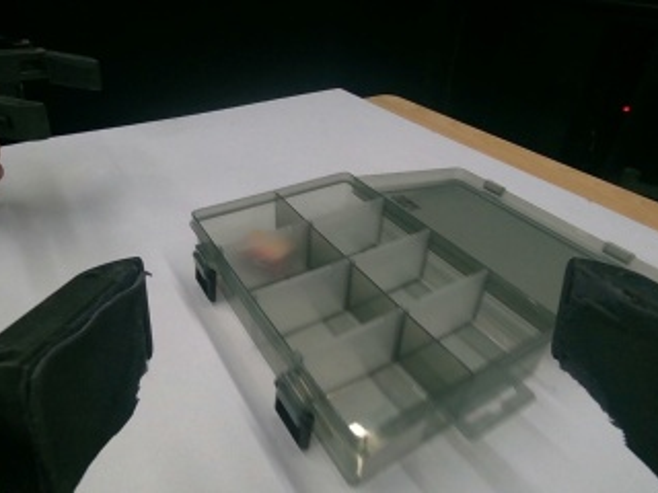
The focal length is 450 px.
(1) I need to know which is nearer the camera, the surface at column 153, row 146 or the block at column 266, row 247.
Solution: The block at column 266, row 247.
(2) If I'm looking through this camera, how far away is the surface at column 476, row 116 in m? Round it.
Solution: 1.42 m.
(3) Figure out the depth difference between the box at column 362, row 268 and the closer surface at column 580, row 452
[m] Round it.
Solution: 0.06 m.
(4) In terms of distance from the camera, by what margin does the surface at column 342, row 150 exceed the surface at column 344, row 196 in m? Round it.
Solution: 0.13 m.
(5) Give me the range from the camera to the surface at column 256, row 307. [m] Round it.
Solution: 0.23 m.
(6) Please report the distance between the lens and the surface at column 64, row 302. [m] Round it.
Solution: 0.07 m.
